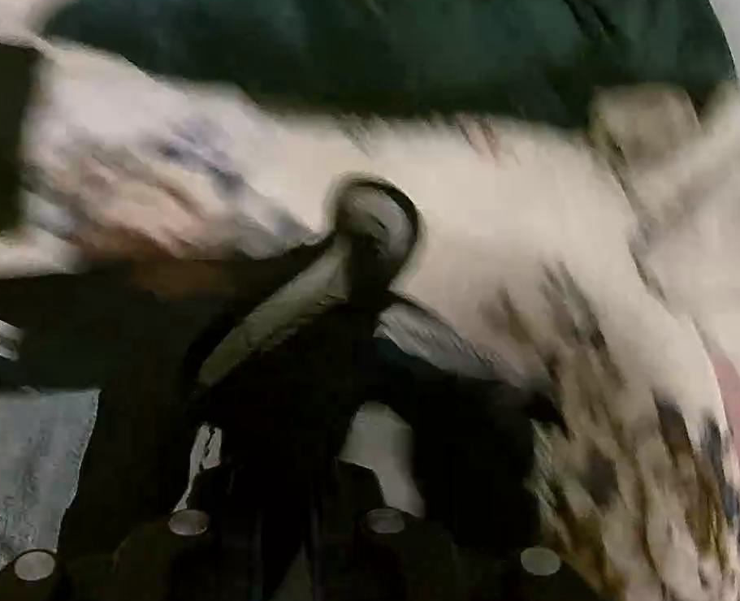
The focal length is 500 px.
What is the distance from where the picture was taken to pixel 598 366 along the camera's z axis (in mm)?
366

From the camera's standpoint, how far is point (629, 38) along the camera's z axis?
430 mm

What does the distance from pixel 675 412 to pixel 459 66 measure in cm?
33.9

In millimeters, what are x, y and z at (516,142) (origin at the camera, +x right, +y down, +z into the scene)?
(157, -161, 487)

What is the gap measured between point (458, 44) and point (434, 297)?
194 millimetres

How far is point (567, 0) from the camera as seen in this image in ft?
1.246

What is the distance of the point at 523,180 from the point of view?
17.91 inches

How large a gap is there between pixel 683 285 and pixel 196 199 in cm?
46.4

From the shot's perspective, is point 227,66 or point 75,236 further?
point 227,66

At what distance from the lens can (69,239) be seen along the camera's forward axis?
28.0 centimetres

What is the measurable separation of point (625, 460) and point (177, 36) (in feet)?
1.698

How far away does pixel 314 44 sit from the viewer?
346mm

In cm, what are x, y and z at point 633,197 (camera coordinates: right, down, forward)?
(31.0, -11.3, 51.2)

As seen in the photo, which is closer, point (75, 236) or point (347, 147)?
point (75, 236)

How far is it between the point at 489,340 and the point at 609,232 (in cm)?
21.9

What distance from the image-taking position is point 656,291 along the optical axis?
1.446ft

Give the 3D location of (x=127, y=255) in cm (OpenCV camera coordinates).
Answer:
(-15.4, -2.9, 29.0)

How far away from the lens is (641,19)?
418 mm

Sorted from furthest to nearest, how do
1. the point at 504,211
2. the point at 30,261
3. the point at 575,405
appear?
the point at 504,211
the point at 575,405
the point at 30,261

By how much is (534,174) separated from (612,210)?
102 millimetres

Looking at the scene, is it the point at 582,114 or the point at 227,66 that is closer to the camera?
the point at 227,66

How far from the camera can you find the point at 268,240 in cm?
33.0

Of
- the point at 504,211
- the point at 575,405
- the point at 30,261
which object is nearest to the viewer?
the point at 30,261
